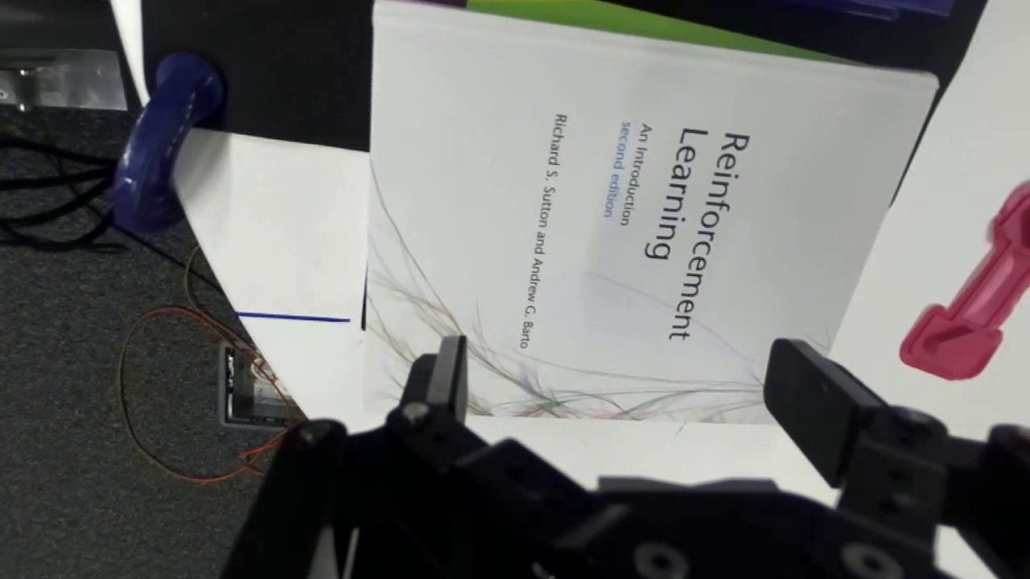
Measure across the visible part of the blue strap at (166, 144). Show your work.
Real size ~ 9.6 cm
Endpoints: (134, 233), (199, 56)
Apparent size = sqrt((199 - 134)**2 + (233 - 56)**2) = 189 px
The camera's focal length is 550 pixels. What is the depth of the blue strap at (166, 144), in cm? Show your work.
Depth = focal length * real size / apparent size = 550 * 9.6 / 189 = 27.9 cm
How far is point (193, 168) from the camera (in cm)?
29.4
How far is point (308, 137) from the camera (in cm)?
29.1
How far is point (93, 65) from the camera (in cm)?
61.8
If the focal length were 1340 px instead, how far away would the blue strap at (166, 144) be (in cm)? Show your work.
Depth = focal length * real size / apparent size = 1340 * 9.6 / 189 = 68.1 cm
